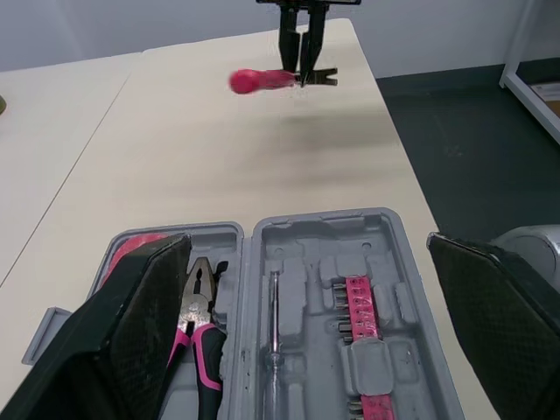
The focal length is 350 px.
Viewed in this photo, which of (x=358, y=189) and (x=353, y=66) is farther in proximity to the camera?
(x=353, y=66)

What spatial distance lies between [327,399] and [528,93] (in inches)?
67.24

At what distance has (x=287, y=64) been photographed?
323 mm

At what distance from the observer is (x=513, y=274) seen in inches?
2.68

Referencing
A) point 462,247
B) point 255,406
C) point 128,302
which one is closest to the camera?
point 128,302

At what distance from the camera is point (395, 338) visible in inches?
8.83

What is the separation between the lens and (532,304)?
6.2 centimetres

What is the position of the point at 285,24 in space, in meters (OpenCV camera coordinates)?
(0.004, -0.169, 0.309)

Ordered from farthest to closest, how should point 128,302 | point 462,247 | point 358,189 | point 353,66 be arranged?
point 353,66 → point 358,189 → point 462,247 → point 128,302

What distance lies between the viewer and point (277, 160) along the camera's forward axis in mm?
371

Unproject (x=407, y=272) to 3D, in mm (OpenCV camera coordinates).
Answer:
(87, 42, 238)

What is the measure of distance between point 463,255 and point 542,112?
1649 millimetres

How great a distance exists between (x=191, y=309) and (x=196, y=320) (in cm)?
1.1

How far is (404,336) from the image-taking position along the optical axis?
0.732ft

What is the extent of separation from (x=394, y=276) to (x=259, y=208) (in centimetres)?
13.8

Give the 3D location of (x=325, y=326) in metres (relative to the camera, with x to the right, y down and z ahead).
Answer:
(0.030, 0.078, 0.235)

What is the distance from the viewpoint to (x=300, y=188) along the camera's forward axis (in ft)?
1.10

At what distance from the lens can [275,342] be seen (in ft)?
0.75

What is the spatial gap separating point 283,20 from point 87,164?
11.58 inches

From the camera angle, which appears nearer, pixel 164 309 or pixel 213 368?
pixel 164 309

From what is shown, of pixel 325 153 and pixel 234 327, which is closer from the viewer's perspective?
pixel 234 327

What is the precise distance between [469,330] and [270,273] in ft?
0.63

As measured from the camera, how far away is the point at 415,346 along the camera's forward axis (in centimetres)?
21.7
